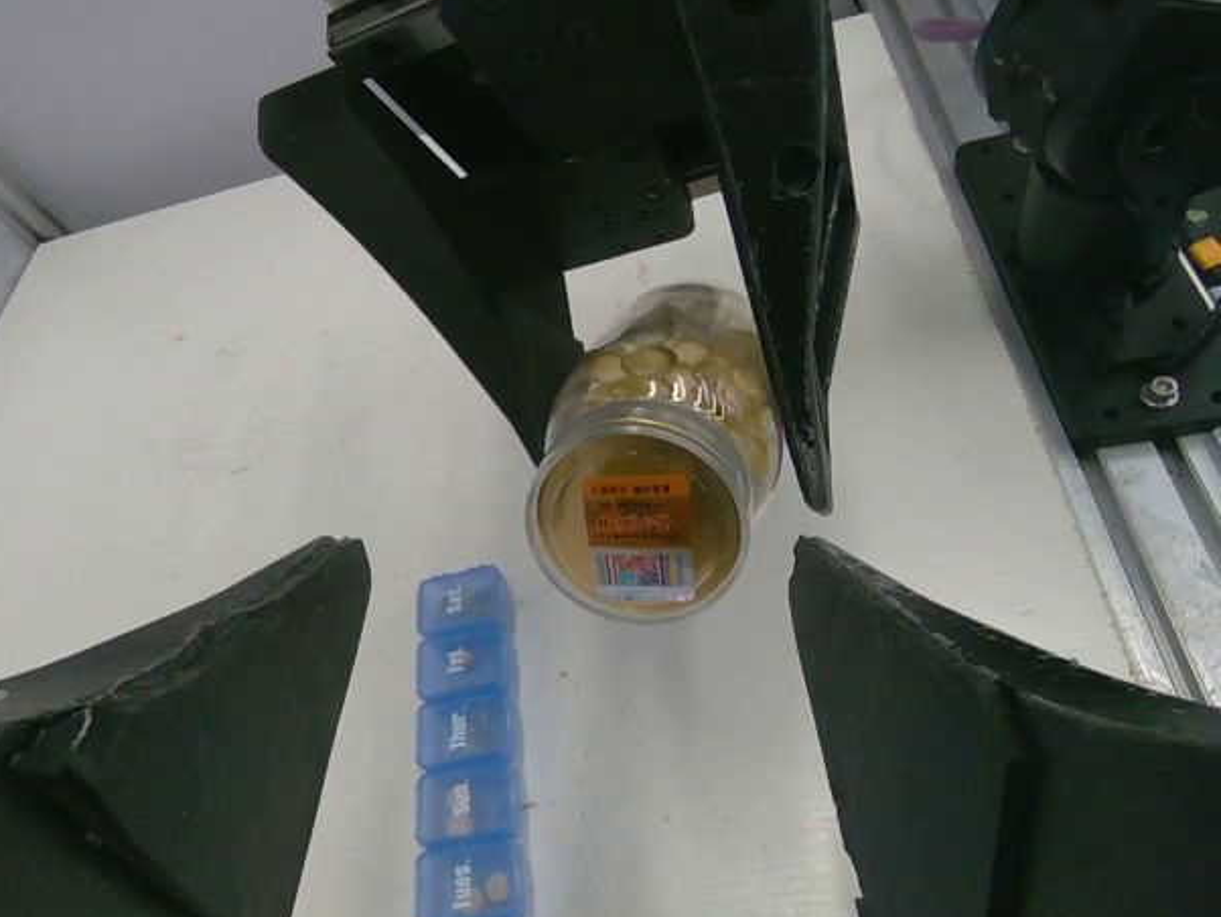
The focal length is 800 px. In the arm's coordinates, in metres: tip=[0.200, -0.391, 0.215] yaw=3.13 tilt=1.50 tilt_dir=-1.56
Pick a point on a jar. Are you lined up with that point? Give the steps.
Jar: at (664, 443)
Spot straight below the gripper: (729, 795)
Error right in the image: about 0.022 m (measured in the arm's xy plane; from this camera angle, the point appears left of the landing spot)
Error up in the image: about 0.010 m
Image right, in the arm's axes = (cos(yaw), sin(yaw)) = (cos(3.13), sin(3.13)) = (-1.000, 0.012)
Image up, in the arm's axes = (-sin(yaw), cos(yaw)) = (-0.012, -1.000)
Move = error right * image right + error up * image up = 0.022 * (-1.000, 0.012) + 0.010 * (-0.012, -1.000) = (-0.022, -0.010) m
Target = tip + move = (0.200, -0.391) + (-0.022, -0.010) = (0.178, -0.401) m
Length of the move = sqrt((-0.022)^2 + (-0.010)^2) = 0.024 m
Lined up (within 0.02 m)? 0.024 >= 0.02, so no
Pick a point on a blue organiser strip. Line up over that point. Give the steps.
Blue organiser strip: at (471, 875)
Spot straight below the gripper: (729, 795)
Error right in the image: about -0.094 m
Error up in the image: about -0.027 m
Image right, in the arm's axes = (cos(yaw), sin(yaw)) = (cos(3.13), sin(3.13)) = (-1.000, 0.012)
Image up, in the arm's axes = (-sin(yaw), cos(yaw)) = (-0.012, -1.000)
Move = error right * image right + error up * image up = -0.094 * (-1.000, 0.012) + (-0.027) * (-0.012, -1.000) = (0.094, 0.026) m
Target = tip + move = (0.200, -0.391) + (0.094, 0.026) = (0.294, -0.365) m
Length of the move = sqrt(0.094^2 + 0.026^2) = 0.098 m
Lined up before the move (within 0.02 m)? 0.098 >= 0.02, so no
